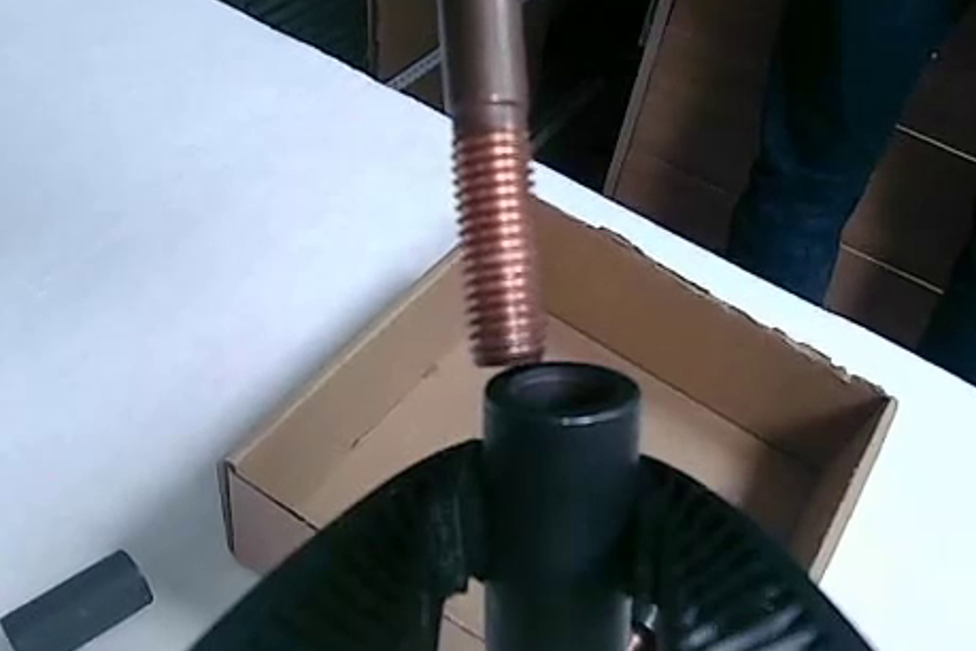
[request] How wide is the loose black sleeve from the gripper's point of view?
[reply] ~1.7 cm
[request] Where along the depth axis is the loose black sleeve, counting from the camera?
[reply] ~26.1 cm
